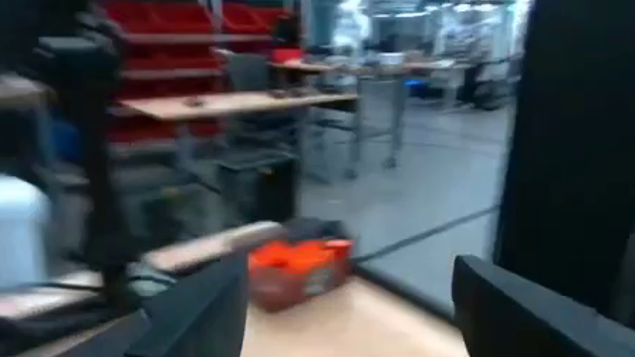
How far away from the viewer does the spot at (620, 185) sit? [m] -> 1.34
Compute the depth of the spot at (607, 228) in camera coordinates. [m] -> 1.39
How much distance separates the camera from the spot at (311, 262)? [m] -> 0.73
